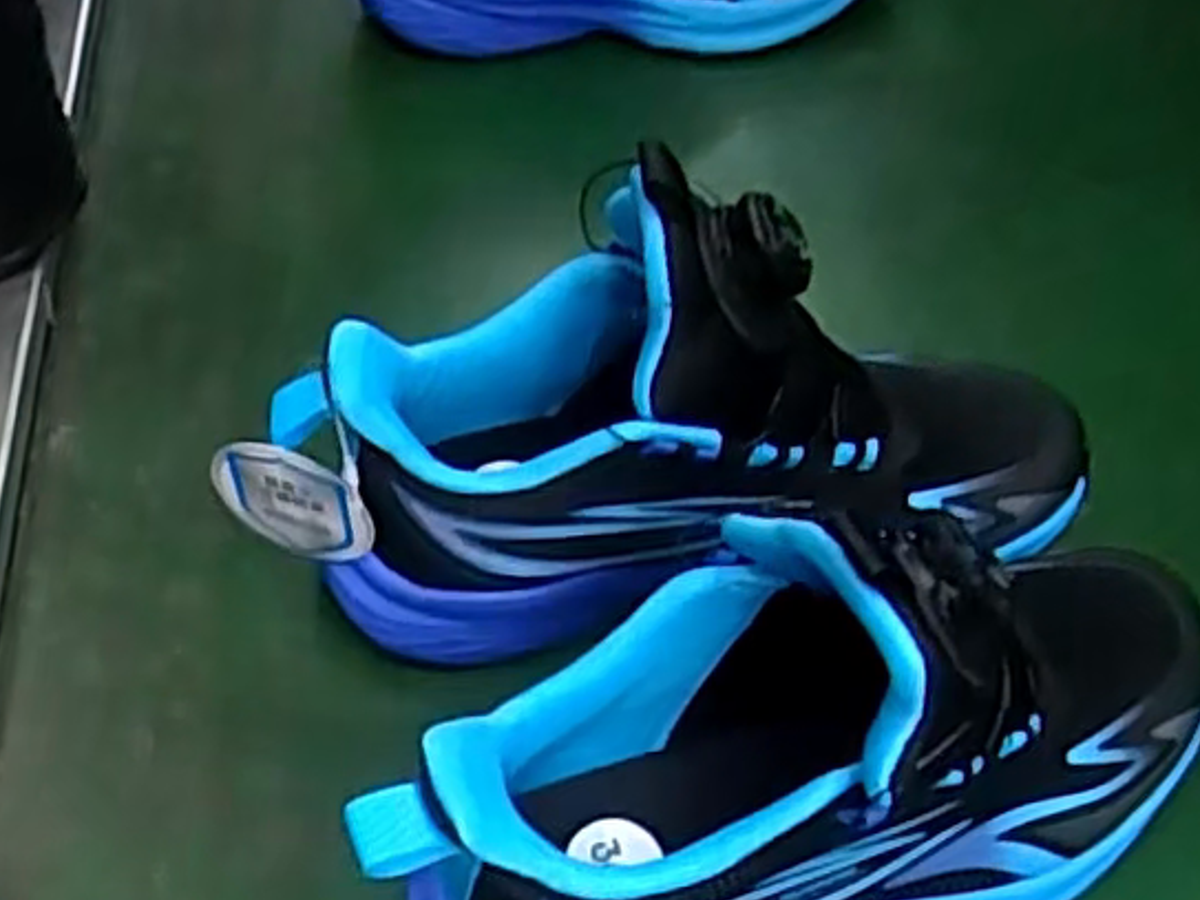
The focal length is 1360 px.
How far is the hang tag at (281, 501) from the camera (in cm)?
38.5
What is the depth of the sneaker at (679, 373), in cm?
39.2
